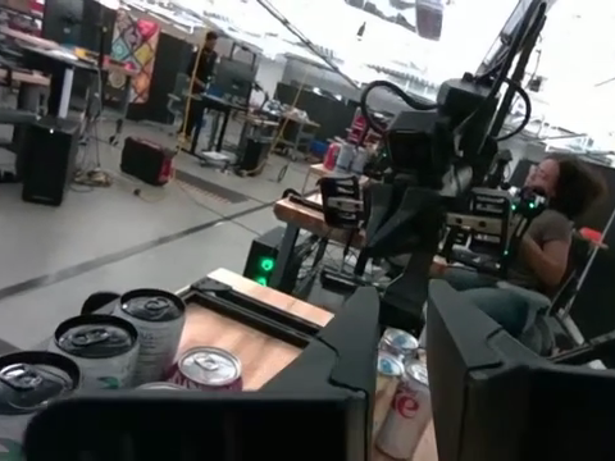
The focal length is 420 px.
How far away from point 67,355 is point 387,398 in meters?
0.37

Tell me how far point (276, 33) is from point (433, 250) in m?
5.45

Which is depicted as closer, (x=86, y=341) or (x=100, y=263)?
(x=86, y=341)

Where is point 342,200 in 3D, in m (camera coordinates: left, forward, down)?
(-0.037, 0.424, -0.031)

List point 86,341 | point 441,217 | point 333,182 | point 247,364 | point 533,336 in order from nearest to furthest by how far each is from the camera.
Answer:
1. point 86,341
2. point 441,217
3. point 333,182
4. point 247,364
5. point 533,336

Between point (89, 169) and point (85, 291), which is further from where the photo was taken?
point (89, 169)

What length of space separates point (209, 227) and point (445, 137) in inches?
146.31

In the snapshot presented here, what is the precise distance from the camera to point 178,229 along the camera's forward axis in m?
3.65

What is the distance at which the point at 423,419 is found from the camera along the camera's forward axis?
21.07 inches

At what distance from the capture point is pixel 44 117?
351.5 cm

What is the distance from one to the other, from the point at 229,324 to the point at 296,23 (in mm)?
5141

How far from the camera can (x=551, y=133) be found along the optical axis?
455.7cm

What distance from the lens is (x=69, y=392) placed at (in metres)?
0.26

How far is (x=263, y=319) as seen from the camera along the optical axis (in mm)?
792

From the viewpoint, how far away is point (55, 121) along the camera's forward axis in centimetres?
348.2

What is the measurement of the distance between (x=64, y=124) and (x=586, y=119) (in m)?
5.09

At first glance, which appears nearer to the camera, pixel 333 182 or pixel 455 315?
pixel 455 315

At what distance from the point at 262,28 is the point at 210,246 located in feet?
10.35

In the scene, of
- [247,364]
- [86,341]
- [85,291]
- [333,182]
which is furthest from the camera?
[85,291]

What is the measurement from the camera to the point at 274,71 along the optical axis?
5409 millimetres

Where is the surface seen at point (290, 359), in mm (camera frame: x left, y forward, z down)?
(28, 714, 221)

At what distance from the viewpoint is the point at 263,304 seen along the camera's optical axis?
2.769ft

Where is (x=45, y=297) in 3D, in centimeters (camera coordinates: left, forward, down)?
(132.9, 223.5, 34.5)
